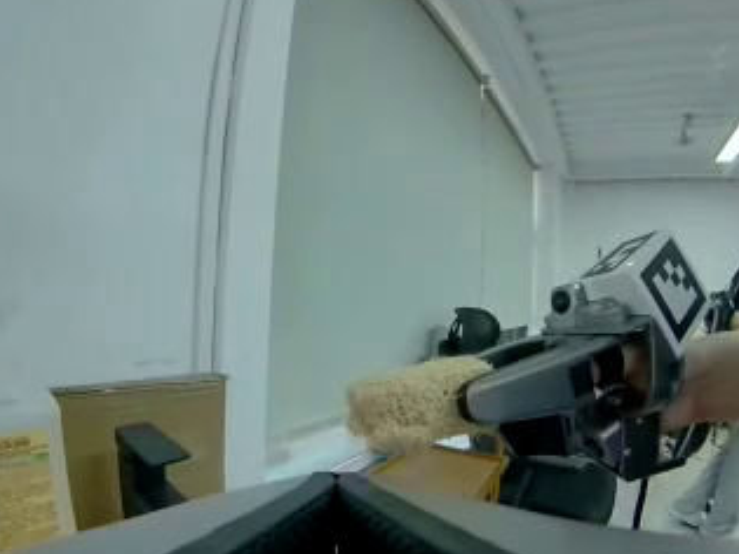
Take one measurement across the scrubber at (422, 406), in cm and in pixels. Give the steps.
Actual span ≈ 4.5 cm
Edge pixels: (412, 367), (432, 445)
Span in pixels = sqrt((432 - 412)^2 + (445 - 367)^2) = 81 px
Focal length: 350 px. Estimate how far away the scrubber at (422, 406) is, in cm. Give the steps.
Distance from the camera = focal length * actual span / span in pixels = 350 * 4.5 / 81 = 19.4 cm
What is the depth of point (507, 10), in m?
1.734
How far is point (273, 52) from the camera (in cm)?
56.9
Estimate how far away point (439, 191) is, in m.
1.576
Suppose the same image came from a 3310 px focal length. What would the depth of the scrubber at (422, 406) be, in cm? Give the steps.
Distance from the camera = focal length * actual span / span in pixels = 3310 * 4.5 / 81 = 183.9 cm
